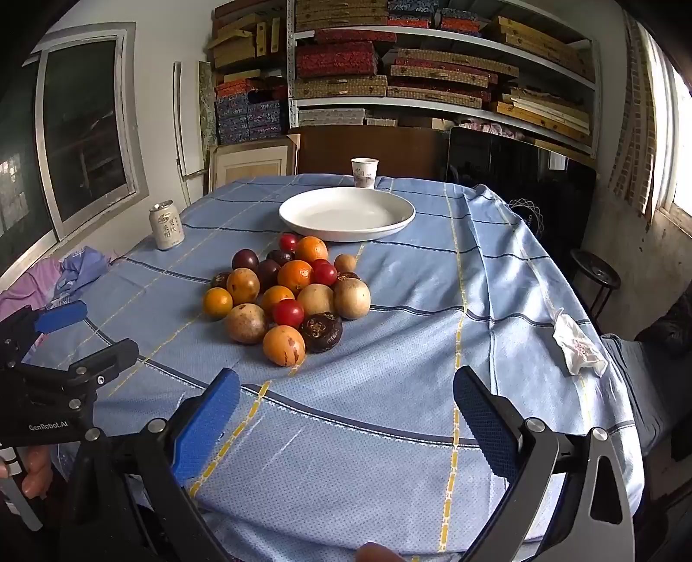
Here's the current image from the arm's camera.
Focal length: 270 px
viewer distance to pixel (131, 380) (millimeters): 197
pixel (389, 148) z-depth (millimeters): 1328
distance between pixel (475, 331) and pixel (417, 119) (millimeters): 1487
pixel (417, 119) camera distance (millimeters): 1280
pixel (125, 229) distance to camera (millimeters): 1054
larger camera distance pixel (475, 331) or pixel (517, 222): pixel (517, 222)
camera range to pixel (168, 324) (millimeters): 283
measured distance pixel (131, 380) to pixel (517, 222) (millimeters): 745
